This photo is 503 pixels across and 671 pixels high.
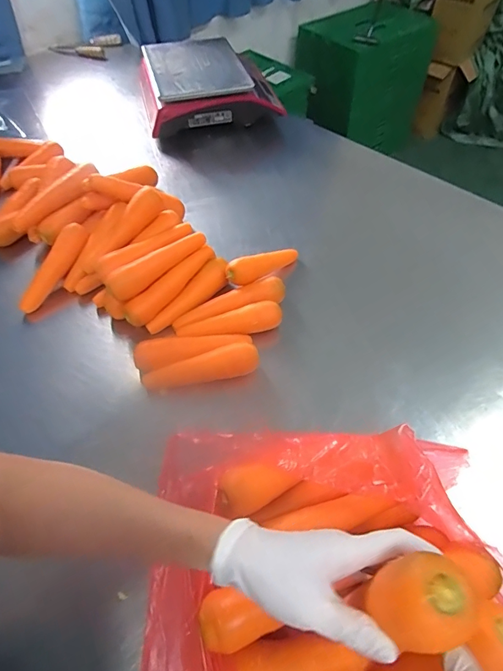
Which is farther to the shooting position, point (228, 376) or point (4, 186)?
point (4, 186)

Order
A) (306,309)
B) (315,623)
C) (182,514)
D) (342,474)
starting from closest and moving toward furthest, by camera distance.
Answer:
(315,623) → (182,514) → (342,474) → (306,309)

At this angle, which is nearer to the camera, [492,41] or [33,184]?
[33,184]

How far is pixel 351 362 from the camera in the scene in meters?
0.632

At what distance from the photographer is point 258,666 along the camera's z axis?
1.160 feet

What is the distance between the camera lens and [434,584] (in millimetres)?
222

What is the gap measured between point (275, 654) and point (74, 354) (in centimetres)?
47.1

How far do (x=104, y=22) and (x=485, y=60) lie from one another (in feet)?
6.197

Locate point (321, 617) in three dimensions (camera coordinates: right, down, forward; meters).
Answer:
(0.044, 0.177, 0.253)

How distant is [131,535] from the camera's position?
0.305 m

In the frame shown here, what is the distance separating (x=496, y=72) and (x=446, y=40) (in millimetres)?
393

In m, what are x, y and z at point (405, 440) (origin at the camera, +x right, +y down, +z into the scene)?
(0.165, 0.113, 0.434)

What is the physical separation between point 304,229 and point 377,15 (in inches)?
69.12

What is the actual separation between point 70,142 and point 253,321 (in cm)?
89.2

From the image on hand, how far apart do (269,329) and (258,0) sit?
1.690 metres

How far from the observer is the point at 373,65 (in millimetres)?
1812

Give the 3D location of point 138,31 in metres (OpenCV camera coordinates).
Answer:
(-0.388, -1.041, 1.390)

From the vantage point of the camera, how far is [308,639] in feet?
1.168

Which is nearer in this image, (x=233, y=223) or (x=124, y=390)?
(x=124, y=390)

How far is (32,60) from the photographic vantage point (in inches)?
47.19

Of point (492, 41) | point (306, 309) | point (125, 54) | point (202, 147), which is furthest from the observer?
point (492, 41)

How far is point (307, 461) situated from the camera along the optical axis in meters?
0.433

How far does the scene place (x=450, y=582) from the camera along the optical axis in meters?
0.224
